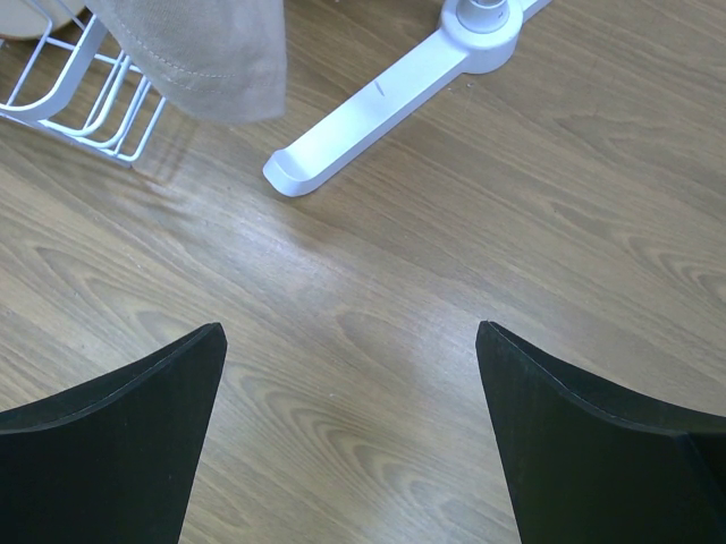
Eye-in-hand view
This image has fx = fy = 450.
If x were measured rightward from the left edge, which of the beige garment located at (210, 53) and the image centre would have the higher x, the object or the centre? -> The centre
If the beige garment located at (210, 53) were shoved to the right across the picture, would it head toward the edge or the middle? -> The middle
